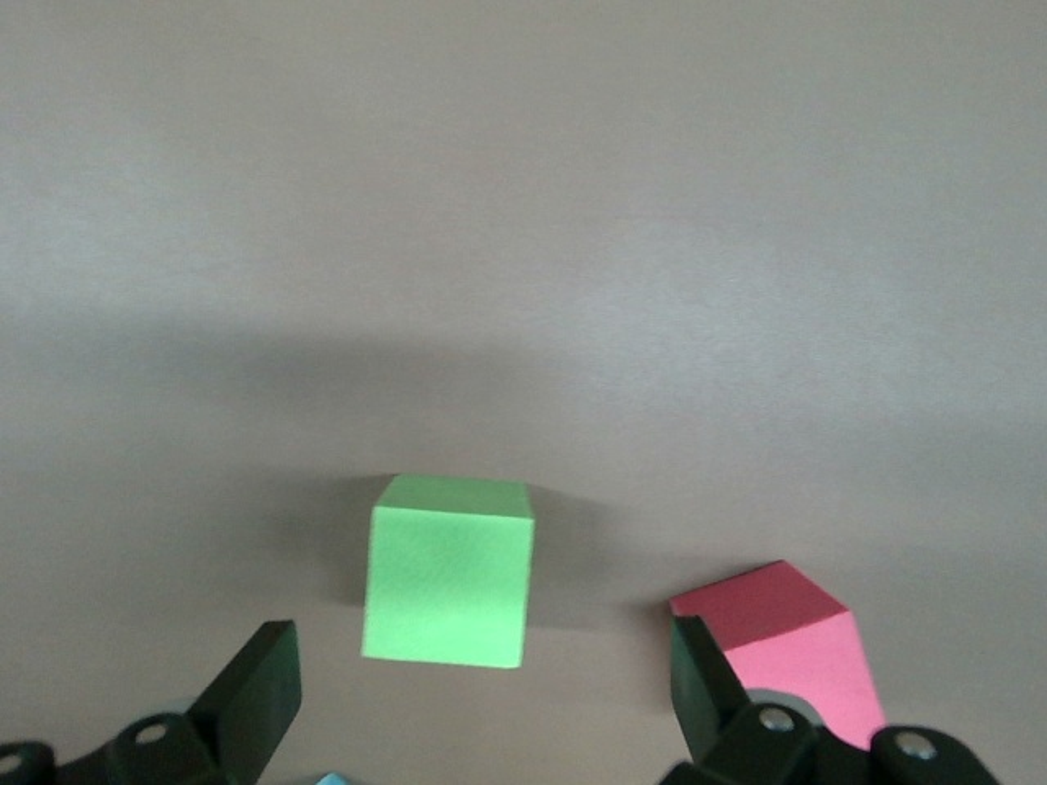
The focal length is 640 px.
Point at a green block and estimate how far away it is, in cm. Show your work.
Pixel: (449, 565)
Edge pixels: (368, 564), (528, 576)
Apparent span = √((528 − 368)² + (576 − 564)²) = 160 px
True span ≈ 6.1 cm
Distance = focal length × true span / apparent span = 640 × 6.1 / 160 = 24.4 cm
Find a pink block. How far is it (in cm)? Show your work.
Pixel: (787, 636)
Edge pixels: (759, 687), (830, 595)
Apparent span = √((830 − 759)² + (687 − 595)²) = 116 px
True span ≈ 4.8 cm
Distance = focal length × true span / apparent span = 640 × 4.8 / 116 = 26.5 cm
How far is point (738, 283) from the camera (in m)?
0.292
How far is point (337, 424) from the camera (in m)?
0.294
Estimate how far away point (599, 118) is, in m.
0.285
